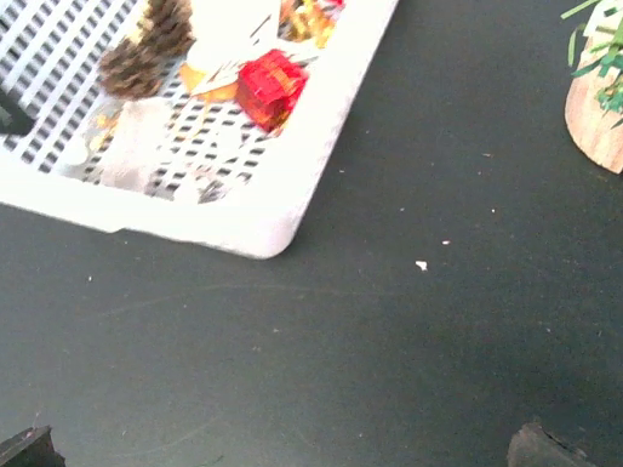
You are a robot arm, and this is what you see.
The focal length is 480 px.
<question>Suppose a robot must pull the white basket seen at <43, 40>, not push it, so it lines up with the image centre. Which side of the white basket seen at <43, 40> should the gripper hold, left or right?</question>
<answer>right</answer>
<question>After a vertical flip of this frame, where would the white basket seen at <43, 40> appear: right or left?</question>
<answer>left</answer>
